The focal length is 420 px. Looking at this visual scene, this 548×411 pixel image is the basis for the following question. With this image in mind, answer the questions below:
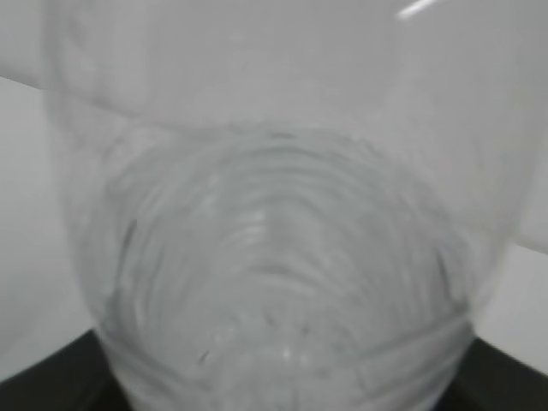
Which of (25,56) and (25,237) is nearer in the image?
(25,237)

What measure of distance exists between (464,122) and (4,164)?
47.2cm

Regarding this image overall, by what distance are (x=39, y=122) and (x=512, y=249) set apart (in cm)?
57.0

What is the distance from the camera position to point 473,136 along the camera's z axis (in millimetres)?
405

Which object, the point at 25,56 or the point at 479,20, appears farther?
the point at 25,56

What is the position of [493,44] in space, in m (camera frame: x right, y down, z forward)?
(0.188, -0.125, 0.367)

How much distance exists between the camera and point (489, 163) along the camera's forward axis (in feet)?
1.356

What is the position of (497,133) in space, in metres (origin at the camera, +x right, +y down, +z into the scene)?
(0.209, -0.054, 0.400)

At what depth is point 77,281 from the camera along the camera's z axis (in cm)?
33.5

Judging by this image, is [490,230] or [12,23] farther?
[12,23]

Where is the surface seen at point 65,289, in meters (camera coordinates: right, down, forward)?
(-0.163, 0.077, 0.327)

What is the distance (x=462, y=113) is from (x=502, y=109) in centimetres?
3.4

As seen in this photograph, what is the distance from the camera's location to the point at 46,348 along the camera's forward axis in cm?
28.5

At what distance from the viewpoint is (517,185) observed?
16.50 inches

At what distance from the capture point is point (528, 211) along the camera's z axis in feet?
1.422

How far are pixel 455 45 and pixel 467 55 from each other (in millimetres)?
14

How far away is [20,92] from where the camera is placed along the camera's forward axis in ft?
1.954

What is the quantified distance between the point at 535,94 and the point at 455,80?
7.0 cm

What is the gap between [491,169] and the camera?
0.415 m

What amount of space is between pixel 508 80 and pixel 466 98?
3.7 cm

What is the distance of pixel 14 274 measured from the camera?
33.2 cm
